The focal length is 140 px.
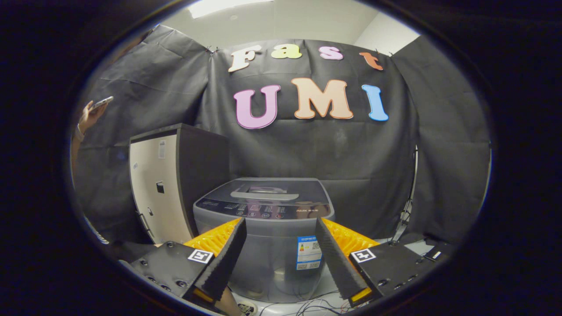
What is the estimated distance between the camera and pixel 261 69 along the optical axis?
75.4cm

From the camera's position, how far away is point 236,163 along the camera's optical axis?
0.816 metres

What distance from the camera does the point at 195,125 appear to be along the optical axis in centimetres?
79.3

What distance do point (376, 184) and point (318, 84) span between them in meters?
0.753

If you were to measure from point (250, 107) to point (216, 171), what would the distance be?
0.508 meters

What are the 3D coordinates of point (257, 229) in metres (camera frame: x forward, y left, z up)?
(0.268, 0.055, -0.157)

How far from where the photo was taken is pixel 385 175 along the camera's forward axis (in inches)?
27.67

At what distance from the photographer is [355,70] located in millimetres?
674

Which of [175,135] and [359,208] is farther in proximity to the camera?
[359,208]

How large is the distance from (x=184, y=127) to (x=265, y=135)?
511 mm

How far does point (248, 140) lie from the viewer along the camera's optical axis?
789mm

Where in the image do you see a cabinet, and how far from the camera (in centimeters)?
(169, 184), 27.2 centimeters

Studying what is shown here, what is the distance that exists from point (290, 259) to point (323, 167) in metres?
0.561

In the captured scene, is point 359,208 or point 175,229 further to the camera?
point 359,208

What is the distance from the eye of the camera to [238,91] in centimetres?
78.3

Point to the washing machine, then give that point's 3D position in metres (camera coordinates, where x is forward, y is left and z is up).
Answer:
(263, 228), at (0.268, 0.042, -0.153)

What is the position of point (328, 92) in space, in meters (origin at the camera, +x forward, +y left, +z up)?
(0.704, -0.255, 0.466)

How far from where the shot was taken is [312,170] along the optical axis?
2.456ft
